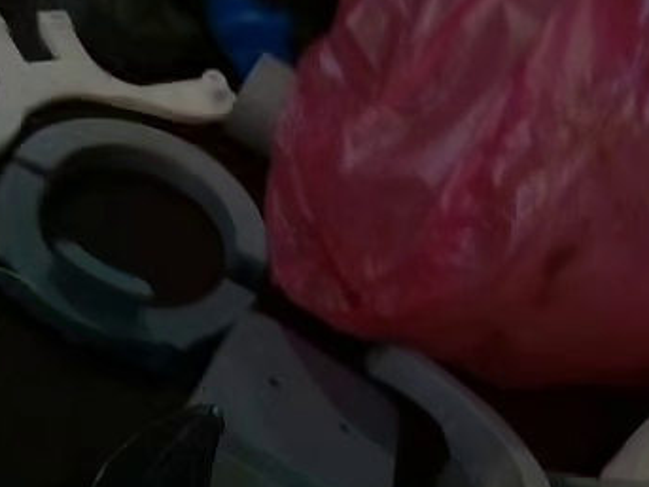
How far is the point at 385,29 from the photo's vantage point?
0.182 metres

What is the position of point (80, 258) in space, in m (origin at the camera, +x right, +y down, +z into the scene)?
(-0.053, 0.004, 0.172)

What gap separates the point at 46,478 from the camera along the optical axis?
0.149 metres

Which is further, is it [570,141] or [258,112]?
[258,112]

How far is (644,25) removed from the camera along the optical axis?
0.175 m

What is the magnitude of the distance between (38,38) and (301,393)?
130 millimetres

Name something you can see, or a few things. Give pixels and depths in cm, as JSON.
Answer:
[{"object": "red bag", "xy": [536, 158], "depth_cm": 16.1}, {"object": "white curved strip", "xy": [489, 459], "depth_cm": 16.0}]

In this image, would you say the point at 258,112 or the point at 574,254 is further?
the point at 258,112

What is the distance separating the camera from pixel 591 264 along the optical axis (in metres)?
0.163

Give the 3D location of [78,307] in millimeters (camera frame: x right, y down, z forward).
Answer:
(-51, 14, 164)

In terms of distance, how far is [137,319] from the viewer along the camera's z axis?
168mm

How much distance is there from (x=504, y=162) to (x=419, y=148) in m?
0.018

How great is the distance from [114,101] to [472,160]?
108mm

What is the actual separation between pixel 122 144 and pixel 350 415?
0.092 m

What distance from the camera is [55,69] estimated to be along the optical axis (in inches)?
8.55

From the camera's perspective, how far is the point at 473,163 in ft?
0.527

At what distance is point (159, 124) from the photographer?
0.732 ft
